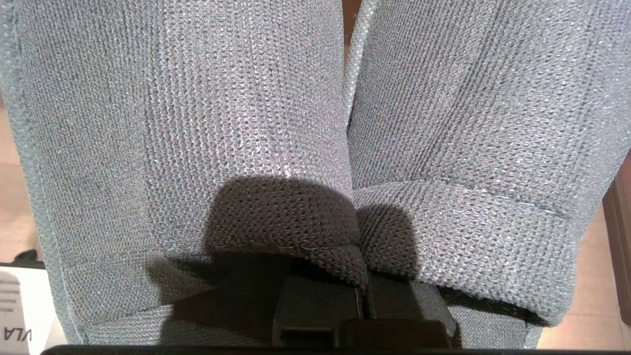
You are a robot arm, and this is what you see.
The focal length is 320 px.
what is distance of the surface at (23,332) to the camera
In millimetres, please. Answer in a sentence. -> Seen from the camera, the surface at (23,332) lies at a depth of 348 mm.
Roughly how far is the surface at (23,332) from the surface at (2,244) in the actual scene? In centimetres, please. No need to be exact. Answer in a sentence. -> In the real scene, the surface at (23,332) and the surface at (2,244) are separated by 38 cm, point to point.
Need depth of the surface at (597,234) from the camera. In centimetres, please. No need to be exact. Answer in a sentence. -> In camera coordinates, the surface at (597,234) has a depth of 68 cm.
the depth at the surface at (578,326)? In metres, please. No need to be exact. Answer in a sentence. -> The surface at (578,326) sits 0.62 m from the camera.
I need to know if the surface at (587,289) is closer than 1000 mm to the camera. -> Yes
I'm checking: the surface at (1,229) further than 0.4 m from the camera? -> Yes
